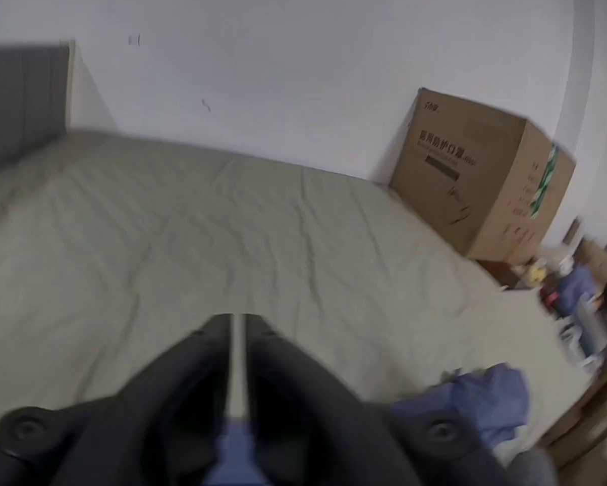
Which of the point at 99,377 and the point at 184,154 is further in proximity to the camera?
the point at 184,154

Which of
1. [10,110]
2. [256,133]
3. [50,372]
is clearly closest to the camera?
[50,372]

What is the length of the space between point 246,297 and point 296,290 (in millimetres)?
100

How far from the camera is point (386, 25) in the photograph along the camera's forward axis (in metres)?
0.945

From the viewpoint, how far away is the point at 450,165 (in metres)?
1.015

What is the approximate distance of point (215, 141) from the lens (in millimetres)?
1068

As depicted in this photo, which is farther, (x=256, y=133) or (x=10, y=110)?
(x=256, y=133)

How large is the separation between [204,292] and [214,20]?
97.6 cm

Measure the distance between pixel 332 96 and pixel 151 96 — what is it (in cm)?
74.6

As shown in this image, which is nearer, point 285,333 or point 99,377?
point 99,377

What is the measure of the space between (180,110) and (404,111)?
3.274 ft

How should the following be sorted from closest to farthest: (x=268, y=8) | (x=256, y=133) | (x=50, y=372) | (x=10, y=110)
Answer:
(x=50, y=372), (x=10, y=110), (x=268, y=8), (x=256, y=133)

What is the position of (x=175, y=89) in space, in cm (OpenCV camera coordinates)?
(-47.6, -58.8, 90.7)

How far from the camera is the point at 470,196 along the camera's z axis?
923 mm

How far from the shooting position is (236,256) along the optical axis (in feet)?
1.791

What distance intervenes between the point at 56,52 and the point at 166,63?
0.432 meters

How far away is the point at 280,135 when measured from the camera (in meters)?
1.123

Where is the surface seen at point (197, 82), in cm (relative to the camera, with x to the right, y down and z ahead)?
(-39.0, -60.9, 91.5)

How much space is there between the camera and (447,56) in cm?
107.1

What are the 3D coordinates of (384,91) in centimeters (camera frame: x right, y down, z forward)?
(38.4, -63.7, 111.7)

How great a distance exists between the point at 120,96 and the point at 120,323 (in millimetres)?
981

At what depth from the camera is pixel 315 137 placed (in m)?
1.163

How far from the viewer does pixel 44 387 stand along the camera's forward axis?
0.671 feet
